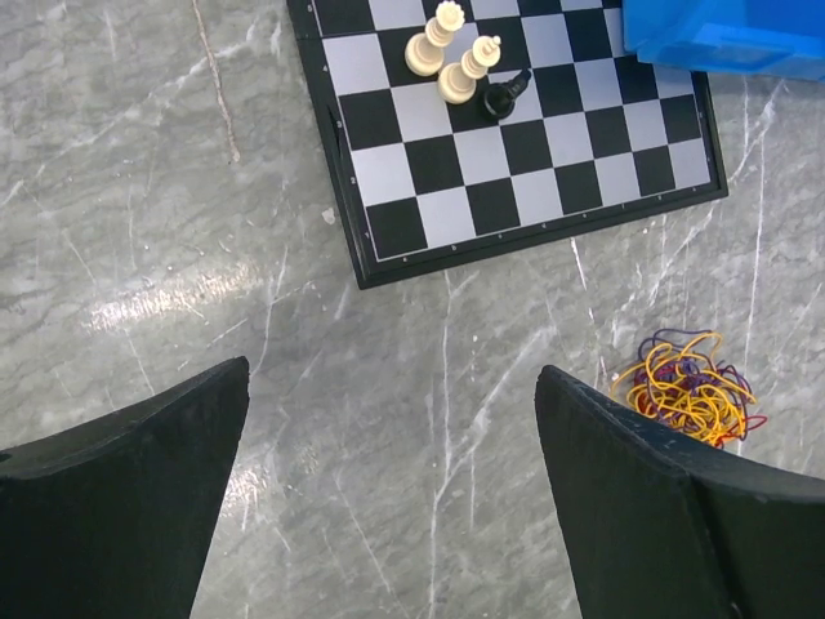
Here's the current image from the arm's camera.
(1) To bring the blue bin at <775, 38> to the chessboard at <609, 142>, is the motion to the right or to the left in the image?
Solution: left
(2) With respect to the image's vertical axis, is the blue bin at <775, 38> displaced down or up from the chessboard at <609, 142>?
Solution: up
